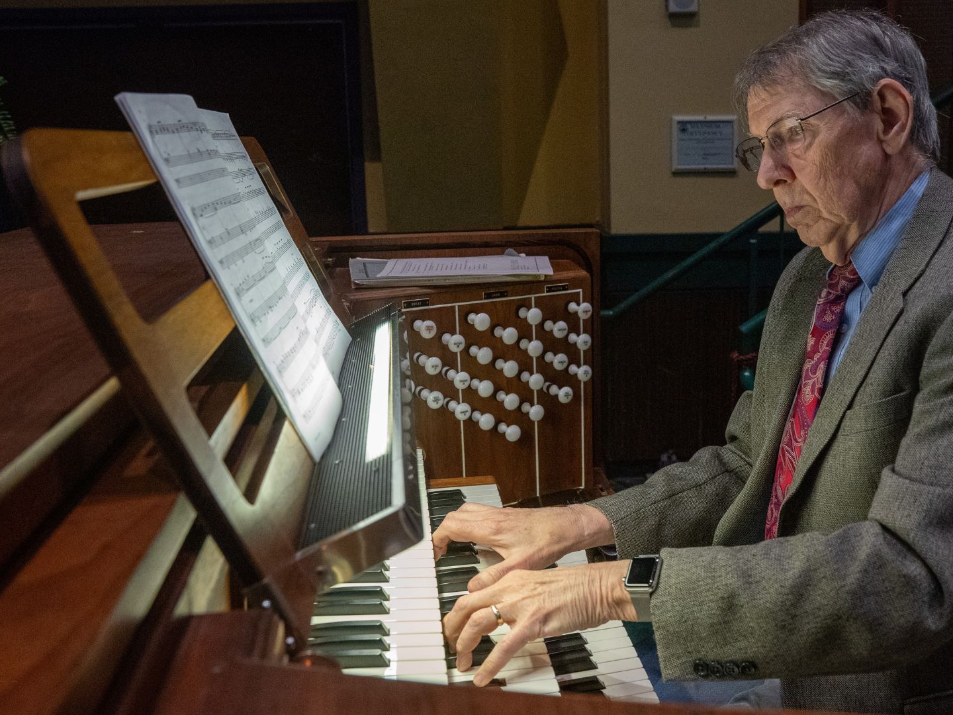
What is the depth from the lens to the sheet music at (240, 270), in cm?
95.6
